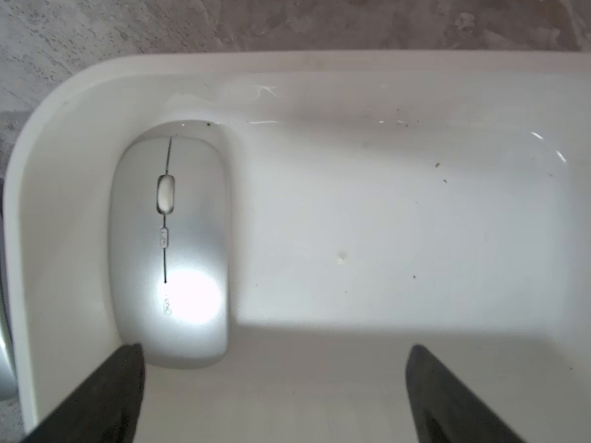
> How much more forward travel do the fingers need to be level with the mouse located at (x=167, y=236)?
2.3 in
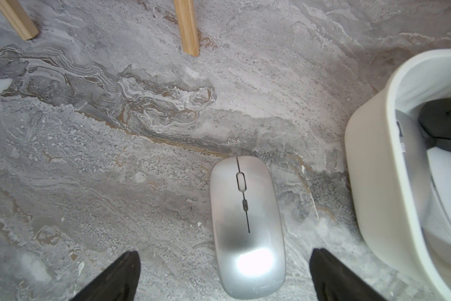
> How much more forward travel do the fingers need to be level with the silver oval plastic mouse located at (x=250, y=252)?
1.2 in
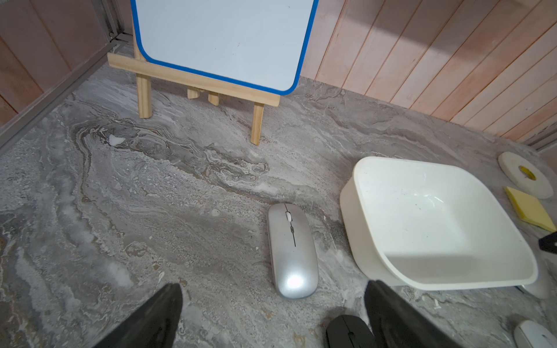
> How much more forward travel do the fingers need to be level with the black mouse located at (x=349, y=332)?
2.0 in
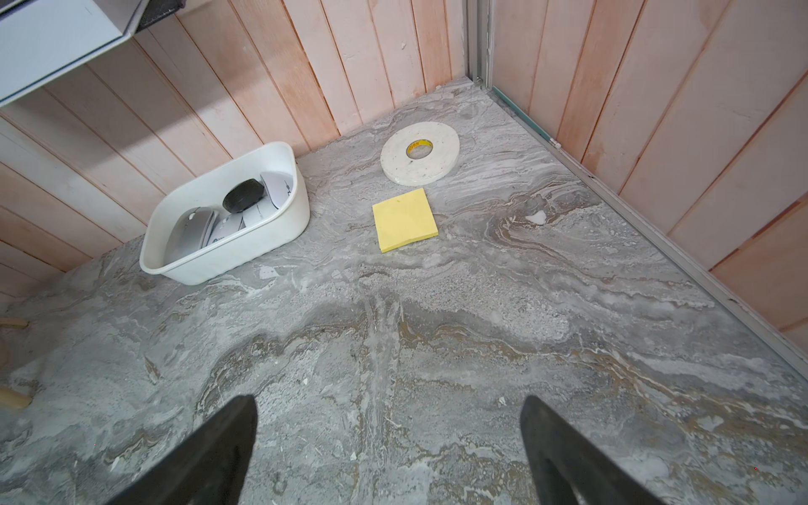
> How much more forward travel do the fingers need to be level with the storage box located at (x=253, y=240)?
11.7 in
